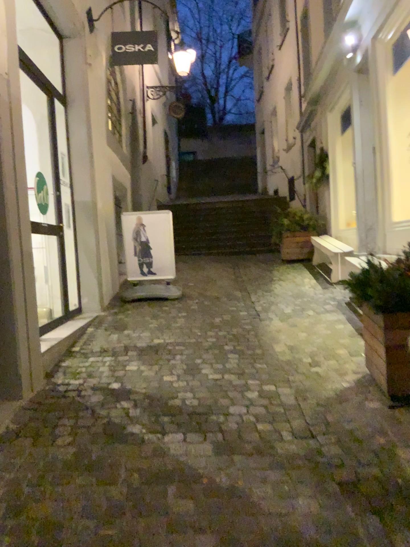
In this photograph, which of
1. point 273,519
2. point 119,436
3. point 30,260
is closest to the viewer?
point 273,519

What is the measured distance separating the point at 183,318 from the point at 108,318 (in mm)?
803

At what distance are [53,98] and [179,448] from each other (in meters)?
3.78

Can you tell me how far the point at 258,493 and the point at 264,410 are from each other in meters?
0.78

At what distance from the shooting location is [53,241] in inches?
176

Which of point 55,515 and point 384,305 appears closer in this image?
point 55,515

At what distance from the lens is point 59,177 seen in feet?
15.4

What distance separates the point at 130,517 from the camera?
5.87ft

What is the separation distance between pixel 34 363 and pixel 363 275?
2165mm

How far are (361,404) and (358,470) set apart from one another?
0.64m

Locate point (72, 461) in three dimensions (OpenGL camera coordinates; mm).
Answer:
(-629, -928, -2172)

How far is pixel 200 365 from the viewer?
3.45m

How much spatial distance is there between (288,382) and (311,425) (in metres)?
0.60

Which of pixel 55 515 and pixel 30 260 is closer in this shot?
pixel 55 515

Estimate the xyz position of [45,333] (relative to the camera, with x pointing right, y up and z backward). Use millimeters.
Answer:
(-1350, -558, -3848)

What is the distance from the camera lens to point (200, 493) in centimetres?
193

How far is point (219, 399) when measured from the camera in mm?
2848

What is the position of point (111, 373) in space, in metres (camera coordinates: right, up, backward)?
(-0.68, -0.77, -3.31)

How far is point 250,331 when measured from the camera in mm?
4293

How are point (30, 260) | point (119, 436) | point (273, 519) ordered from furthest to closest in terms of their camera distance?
point (30, 260) → point (119, 436) → point (273, 519)

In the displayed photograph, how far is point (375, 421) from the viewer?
97.0 inches

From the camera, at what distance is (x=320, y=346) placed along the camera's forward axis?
370 cm
